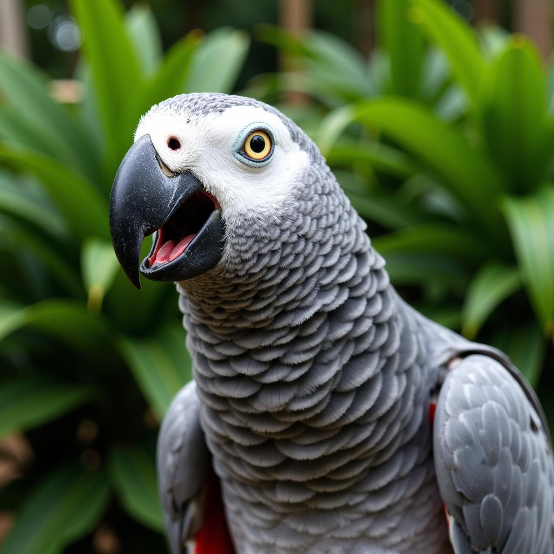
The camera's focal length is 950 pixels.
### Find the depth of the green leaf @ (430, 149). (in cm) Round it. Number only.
55

